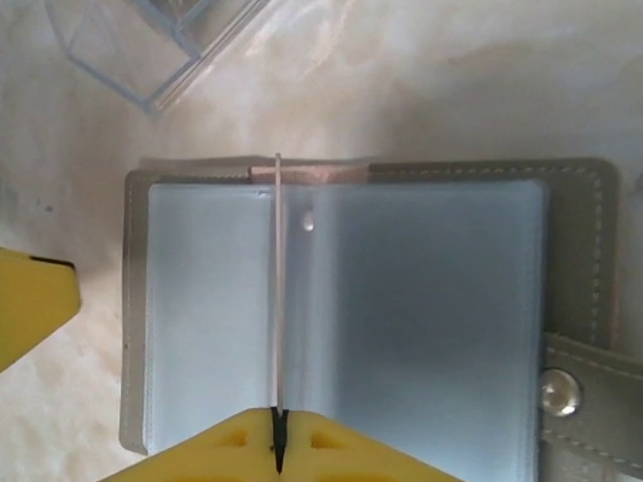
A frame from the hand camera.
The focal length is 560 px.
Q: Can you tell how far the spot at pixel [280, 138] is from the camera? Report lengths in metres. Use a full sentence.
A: Measured from the camera, the spot at pixel [280, 138] is 0.173 metres away.
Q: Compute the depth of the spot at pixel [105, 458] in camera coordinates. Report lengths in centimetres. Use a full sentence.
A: The spot at pixel [105, 458] sits 22.6 centimetres from the camera.
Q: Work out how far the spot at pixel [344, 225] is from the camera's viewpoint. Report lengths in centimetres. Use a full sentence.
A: The estimated depth of the spot at pixel [344, 225] from the camera is 14.9 centimetres.
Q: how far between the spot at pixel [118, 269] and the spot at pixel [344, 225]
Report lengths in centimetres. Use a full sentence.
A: The distance of the spot at pixel [118, 269] from the spot at pixel [344, 225] is about 11.3 centimetres.
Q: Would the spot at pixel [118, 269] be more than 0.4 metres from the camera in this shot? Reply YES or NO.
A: NO.
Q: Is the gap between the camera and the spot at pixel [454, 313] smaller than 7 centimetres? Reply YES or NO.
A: NO.
